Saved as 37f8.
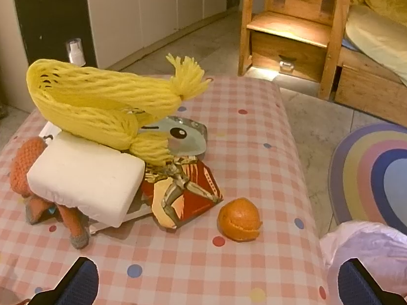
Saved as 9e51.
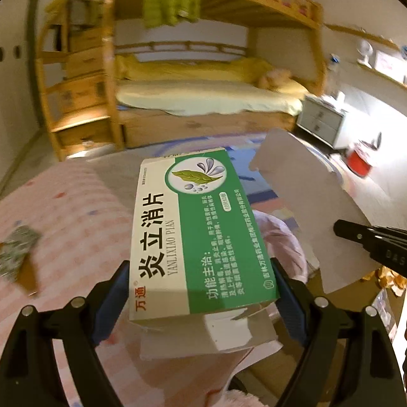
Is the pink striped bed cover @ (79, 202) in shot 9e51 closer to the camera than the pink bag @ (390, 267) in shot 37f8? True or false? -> true
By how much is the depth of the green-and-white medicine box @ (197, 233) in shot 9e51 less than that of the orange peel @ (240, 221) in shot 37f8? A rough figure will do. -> 177 millimetres
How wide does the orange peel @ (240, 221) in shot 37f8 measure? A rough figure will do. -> around 43 millimetres
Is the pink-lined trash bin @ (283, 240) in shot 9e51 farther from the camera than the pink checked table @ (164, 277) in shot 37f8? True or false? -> true
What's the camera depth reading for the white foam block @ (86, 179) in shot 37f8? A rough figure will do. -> around 256 millimetres
